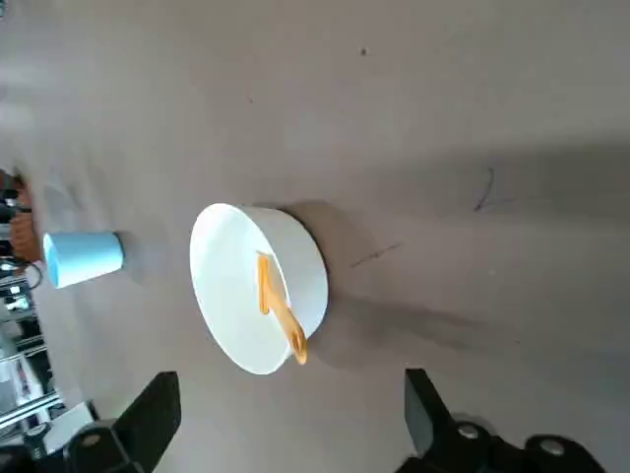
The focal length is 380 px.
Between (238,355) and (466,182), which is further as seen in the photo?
(238,355)

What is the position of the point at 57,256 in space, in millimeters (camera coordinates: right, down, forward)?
(-332, 24, 485)

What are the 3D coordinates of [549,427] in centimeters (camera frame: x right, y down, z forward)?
(10.8, 8.7, 17.5)

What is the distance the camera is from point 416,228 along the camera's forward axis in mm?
202

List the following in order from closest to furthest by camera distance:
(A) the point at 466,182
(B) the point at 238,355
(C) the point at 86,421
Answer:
(A) the point at 466,182 < (B) the point at 238,355 < (C) the point at 86,421

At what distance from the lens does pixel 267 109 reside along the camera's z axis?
0.26 meters

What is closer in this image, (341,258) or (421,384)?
(421,384)

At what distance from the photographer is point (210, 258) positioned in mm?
296

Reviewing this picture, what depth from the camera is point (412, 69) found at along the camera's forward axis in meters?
0.18

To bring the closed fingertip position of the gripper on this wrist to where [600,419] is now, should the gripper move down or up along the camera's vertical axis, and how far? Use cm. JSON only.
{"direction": "down", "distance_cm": 2.2}

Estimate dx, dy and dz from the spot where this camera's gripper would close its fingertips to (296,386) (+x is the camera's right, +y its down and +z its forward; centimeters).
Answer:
(-0.7, 6.7, 15.7)

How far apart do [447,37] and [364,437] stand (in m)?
0.25

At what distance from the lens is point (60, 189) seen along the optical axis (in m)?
0.73

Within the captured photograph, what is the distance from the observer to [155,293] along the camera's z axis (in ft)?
1.63

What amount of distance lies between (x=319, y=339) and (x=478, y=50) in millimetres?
205

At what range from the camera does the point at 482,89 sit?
0.538ft

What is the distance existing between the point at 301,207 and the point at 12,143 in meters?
1.09

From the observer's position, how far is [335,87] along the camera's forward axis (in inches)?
8.63

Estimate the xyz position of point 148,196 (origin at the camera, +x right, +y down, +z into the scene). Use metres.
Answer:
(-0.196, -0.048, 0.442)

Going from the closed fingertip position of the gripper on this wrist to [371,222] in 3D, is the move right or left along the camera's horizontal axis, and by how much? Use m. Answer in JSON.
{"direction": "right", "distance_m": 0.041}

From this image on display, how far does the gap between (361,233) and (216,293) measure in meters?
0.14

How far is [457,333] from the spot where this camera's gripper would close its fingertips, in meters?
0.09

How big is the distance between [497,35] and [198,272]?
24.4cm

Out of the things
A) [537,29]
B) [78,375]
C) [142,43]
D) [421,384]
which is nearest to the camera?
[421,384]

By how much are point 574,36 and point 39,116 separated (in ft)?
2.85

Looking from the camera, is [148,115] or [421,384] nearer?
[421,384]

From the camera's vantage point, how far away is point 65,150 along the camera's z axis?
2.123 feet
